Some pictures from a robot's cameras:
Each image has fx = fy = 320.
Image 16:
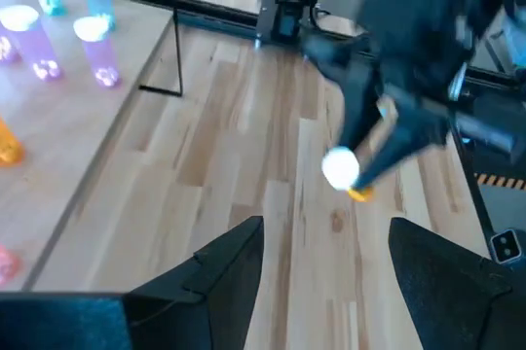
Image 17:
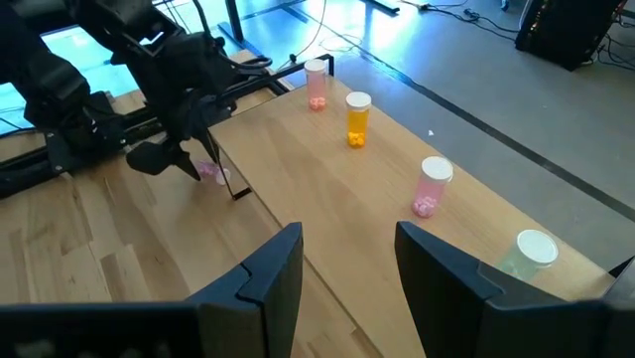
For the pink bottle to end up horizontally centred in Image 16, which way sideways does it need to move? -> Right.
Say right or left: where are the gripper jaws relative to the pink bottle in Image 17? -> Left.
